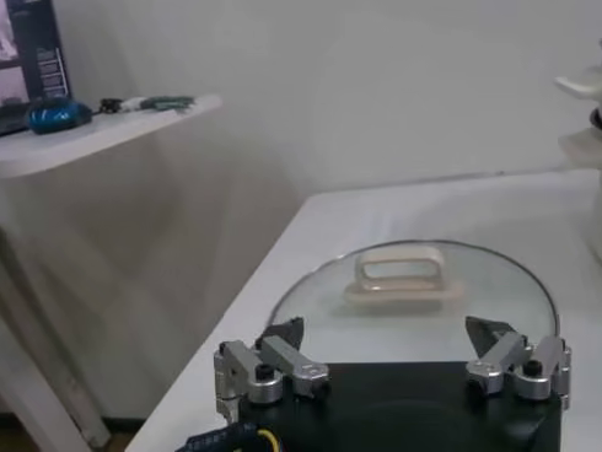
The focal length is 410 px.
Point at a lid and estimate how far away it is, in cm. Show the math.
Location: (383, 303)
Endpoints: (279, 304), (549, 297)
Size in the image = sqrt((549 - 279)^2 + (304 - 297)^2) = 270 px
True size: about 28.6 cm
Distance = focal length * true size / size in the image = 410 * 28.6 / 270 = 43.4 cm
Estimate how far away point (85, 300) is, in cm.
103.9
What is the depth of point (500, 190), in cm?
66.1
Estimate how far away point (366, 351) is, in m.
0.37
